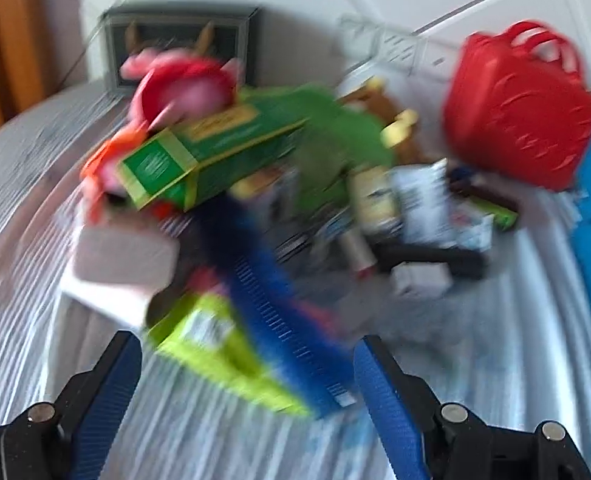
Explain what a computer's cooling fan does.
A cooling fan moves air over warm parts to carry heat away and keep the computer from overheating.
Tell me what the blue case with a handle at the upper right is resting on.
The case with a handle at the upper right is red, not blue, and it rests on the same silvery, rippled covering as the other items.
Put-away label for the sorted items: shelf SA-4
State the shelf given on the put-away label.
The put-away label gives shelf SA-4.
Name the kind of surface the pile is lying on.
A shiny, wrinkled silvery sheet
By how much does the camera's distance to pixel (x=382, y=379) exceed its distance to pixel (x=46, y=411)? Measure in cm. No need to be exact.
3 centimeters
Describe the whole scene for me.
A cluttered pile of small items, including a green box with gold trim, a bright yellow-green packet and a long blue object, sits on a shiny, wrinkled covering. A red case with a handle stands at the upper right, near wall sockets in the background. Two dark gripper fingers with blue inner pads reach in from the bottom of the view.
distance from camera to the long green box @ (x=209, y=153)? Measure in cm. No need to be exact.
32 centimeters
